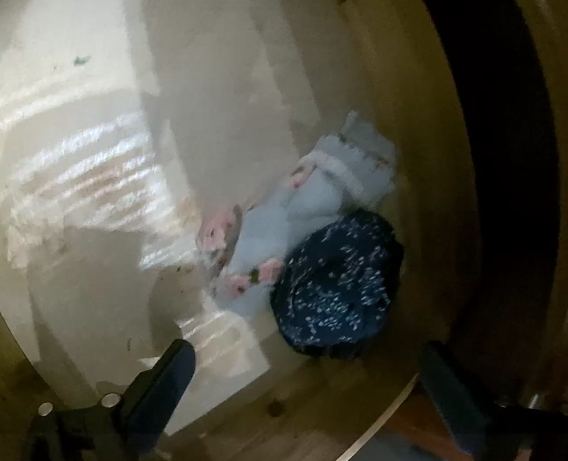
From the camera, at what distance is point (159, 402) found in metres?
0.071

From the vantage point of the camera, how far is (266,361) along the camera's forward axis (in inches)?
5.15

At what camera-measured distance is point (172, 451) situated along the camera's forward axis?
99 millimetres

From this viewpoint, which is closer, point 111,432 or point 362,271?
point 111,432

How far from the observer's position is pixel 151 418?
2.52 inches

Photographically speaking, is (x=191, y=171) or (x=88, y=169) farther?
(x=191, y=171)

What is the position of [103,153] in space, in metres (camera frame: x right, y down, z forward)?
(-0.070, -0.032, 0.086)

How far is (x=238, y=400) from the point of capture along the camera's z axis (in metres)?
0.122

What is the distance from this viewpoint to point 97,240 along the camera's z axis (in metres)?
0.085

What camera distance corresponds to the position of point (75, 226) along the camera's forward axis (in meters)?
0.080

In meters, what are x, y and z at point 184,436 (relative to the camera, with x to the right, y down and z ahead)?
(-0.055, 0.104, 0.104)

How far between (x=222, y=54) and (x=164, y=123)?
4.6 cm

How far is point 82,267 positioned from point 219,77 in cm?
9.9

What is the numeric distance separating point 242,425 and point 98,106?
16.3 cm

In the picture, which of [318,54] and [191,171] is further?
[318,54]

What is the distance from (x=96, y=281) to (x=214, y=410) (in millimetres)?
87

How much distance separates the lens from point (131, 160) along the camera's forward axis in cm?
9.3

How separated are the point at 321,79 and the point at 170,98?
86 mm

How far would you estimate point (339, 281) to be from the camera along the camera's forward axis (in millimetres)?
109

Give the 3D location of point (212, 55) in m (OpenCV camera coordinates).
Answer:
(-0.035, -0.084, 0.106)

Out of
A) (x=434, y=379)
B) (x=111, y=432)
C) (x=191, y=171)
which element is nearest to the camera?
(x=111, y=432)

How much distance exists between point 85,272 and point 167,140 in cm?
6.1

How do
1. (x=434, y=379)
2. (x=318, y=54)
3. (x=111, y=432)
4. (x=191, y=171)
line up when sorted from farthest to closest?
(x=318, y=54), (x=191, y=171), (x=434, y=379), (x=111, y=432)
